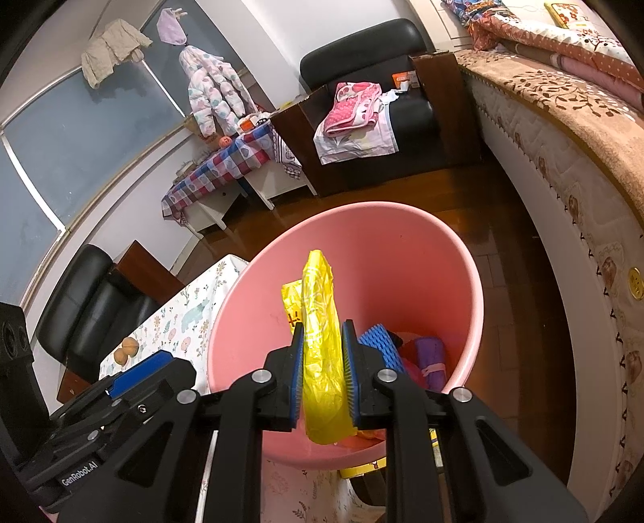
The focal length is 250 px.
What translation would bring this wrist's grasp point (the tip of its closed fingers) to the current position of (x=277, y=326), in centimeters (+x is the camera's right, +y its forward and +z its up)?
(-5.2, 13.8, -3.1)

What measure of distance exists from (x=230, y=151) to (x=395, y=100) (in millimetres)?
929

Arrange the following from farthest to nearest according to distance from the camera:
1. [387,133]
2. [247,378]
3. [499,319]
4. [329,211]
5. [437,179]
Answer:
[437,179] > [387,133] > [499,319] > [329,211] > [247,378]

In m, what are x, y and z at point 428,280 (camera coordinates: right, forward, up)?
(0.099, 0.220, -0.014)

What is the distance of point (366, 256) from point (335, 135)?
0.91 metres

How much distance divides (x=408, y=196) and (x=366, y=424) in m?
1.07

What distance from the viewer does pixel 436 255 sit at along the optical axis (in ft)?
0.60

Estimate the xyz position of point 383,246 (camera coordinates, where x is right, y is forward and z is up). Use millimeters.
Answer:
(60, 240, 18)

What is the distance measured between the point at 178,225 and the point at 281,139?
1.32 meters

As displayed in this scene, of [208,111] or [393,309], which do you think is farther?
[208,111]

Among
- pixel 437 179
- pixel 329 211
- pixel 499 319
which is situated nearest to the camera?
pixel 329 211

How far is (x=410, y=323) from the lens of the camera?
30.8 centimetres

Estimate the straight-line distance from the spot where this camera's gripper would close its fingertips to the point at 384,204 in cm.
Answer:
13.0

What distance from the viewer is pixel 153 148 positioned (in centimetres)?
157.9

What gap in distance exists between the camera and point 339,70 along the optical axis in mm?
1123

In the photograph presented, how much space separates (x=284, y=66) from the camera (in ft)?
4.15

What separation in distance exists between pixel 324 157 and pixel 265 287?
0.97 m

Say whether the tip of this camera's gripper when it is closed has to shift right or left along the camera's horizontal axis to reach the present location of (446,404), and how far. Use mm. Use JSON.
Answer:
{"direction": "right", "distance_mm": 40}

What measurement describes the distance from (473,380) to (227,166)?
1525mm

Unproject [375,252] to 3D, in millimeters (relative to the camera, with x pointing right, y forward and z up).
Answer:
(53, 251, 14)

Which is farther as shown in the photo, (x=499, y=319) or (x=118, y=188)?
(x=118, y=188)

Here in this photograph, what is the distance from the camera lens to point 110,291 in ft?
3.54

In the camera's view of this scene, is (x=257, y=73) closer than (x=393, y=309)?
No

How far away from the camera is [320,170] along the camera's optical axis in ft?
3.94

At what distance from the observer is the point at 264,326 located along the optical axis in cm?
25.4

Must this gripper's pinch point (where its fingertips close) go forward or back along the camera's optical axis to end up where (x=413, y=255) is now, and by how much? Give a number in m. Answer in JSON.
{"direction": "forward", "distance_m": 0.086}

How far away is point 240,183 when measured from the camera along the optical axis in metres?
2.01
